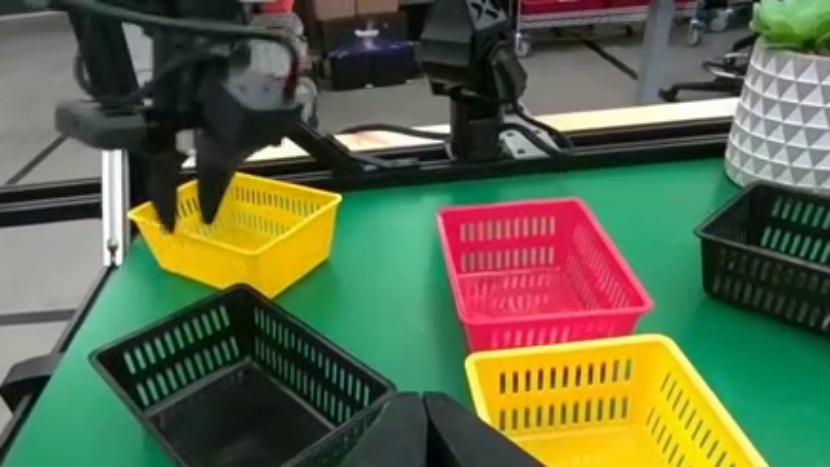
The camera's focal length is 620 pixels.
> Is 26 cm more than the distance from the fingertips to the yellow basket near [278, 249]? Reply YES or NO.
NO
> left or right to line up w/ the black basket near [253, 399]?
I'm going with left.
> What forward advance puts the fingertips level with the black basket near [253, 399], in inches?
About 9.9 in along the axis.
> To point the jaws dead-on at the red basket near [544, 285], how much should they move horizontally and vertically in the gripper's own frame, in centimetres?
The gripper should go 12.6 cm right and 8.9 cm down.
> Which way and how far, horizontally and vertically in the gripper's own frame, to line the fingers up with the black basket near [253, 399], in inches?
Go 3.1 in left and 5.3 in down.
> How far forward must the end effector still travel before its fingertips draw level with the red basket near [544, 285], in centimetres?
Roughly 34.5 cm ahead of the tips.
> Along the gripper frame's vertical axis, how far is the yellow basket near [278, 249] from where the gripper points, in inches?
It's 2.5 in down in the gripper's frame.
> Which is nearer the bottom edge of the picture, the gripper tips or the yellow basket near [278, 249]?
The gripper tips are closer to the bottom edge than the yellow basket near [278, 249].
